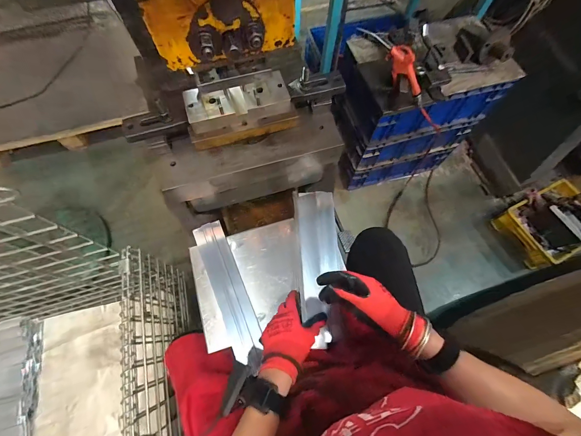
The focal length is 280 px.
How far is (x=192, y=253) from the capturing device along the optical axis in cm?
61.6

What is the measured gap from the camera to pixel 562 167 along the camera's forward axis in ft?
4.104

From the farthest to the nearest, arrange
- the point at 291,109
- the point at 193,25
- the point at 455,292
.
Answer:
the point at 455,292
the point at 291,109
the point at 193,25

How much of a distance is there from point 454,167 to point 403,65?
87.5cm

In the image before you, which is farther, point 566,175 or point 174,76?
point 566,175

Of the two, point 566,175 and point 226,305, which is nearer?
point 226,305

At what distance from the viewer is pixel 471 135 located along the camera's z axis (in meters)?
1.300

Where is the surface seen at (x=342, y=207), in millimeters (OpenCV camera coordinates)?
(234, -49, 1249)

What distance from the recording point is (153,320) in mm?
721

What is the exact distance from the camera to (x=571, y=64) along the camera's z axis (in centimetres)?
88.0

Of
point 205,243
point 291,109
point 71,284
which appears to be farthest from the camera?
point 71,284

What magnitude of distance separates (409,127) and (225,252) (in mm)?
732

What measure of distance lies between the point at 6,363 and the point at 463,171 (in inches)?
82.22

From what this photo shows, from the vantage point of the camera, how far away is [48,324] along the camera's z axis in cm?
91.8

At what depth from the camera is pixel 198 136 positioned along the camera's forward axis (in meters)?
0.514

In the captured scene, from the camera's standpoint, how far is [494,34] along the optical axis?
770 millimetres

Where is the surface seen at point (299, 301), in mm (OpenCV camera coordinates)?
(18, 164, 543)

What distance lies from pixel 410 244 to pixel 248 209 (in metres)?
0.737

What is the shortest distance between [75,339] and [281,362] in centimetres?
86.7

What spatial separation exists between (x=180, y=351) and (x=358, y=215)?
88.9 centimetres

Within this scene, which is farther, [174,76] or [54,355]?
[54,355]

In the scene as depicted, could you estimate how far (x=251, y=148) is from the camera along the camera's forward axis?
54.5 centimetres

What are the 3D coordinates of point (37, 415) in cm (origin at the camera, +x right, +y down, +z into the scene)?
(-76.4, 59.6, 83.8)
